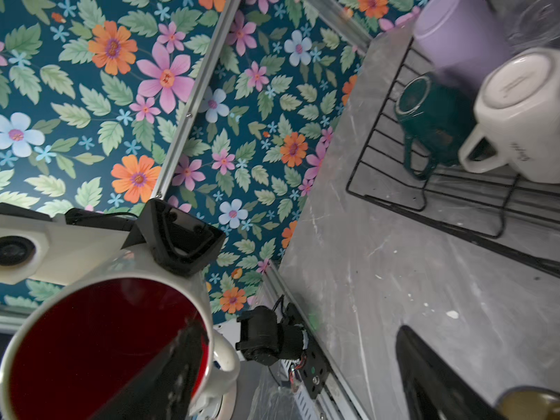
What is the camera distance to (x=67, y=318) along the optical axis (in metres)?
0.140

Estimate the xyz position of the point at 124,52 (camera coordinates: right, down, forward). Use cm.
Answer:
(-37.0, -35.4, 57.7)

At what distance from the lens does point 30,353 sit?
11.9cm

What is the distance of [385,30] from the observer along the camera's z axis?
64.8cm

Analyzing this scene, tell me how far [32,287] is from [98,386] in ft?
2.282

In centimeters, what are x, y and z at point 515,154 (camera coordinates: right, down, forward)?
(22.6, -4.9, 20.9)

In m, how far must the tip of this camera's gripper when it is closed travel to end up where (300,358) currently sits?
0.476

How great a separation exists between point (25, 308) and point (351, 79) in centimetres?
108.3

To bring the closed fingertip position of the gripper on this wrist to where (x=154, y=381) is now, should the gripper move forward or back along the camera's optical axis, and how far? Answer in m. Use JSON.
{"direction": "back", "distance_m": 0.026}

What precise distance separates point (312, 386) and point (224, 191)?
513 mm

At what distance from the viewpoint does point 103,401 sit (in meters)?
0.148

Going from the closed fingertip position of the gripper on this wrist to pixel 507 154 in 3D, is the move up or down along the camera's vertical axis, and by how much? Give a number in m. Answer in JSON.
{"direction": "up", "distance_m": 0.099}

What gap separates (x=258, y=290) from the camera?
0.824m

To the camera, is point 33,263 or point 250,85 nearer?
point 33,263

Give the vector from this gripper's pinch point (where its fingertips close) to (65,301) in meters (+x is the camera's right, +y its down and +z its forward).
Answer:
(-0.115, -0.004, 0.034)

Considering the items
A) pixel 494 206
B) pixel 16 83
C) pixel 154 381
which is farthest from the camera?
pixel 16 83

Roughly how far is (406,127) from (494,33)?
0.137 m

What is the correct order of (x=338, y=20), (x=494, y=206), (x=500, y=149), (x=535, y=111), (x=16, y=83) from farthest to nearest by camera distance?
(x=338, y=20) → (x=16, y=83) → (x=494, y=206) → (x=500, y=149) → (x=535, y=111)

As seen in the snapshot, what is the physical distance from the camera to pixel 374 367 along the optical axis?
0.366 metres

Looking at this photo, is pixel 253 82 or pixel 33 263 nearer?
pixel 33 263

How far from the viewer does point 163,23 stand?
0.584m

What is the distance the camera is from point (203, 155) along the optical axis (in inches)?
26.98

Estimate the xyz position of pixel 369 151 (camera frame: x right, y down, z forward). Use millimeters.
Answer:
(209, -128, 530)

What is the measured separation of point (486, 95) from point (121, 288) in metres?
0.335

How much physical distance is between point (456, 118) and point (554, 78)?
103 mm

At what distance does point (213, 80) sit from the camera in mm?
646

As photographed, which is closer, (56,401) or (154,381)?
(154,381)
